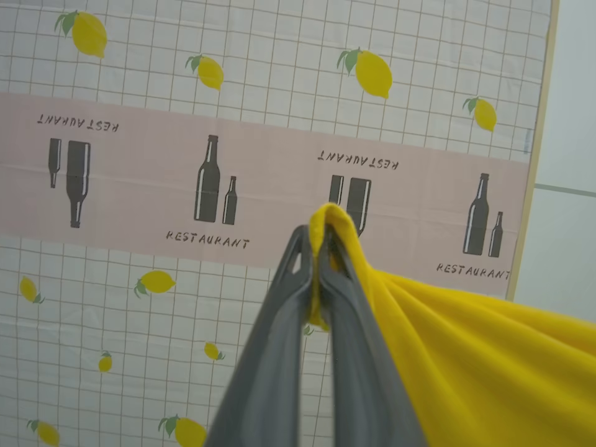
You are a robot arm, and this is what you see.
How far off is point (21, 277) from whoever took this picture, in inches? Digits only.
24.8
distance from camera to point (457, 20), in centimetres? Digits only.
60.4
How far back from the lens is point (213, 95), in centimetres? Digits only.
60.3
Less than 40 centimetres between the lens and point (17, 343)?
no
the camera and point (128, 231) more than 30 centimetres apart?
yes
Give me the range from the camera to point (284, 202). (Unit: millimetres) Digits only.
634
